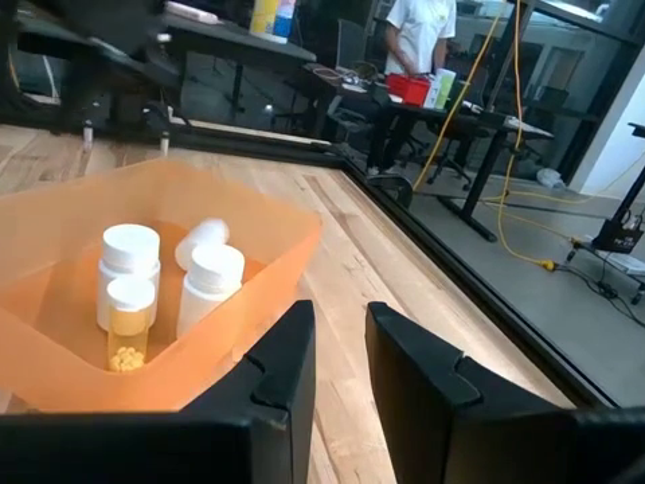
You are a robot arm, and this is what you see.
| distance camera to the spot at pixel x=593, y=163 (centimeters) | 422 |
| the spot at pixel x=500, y=89 observed depth (centimeters) | 344 |
| the spot at pixel x=362, y=117 depth estimate (centimeters) | 279 |
| the spot at pixel x=548, y=159 distance to camera (centimeters) | 453 |
| foreground pick, the spot at pixel x=642, y=85 vs the spot at pixel x=422, y=289 | spot at pixel x=422, y=289 |
| the spot at pixel x=406, y=159 camera range (centimeters) | 359 |
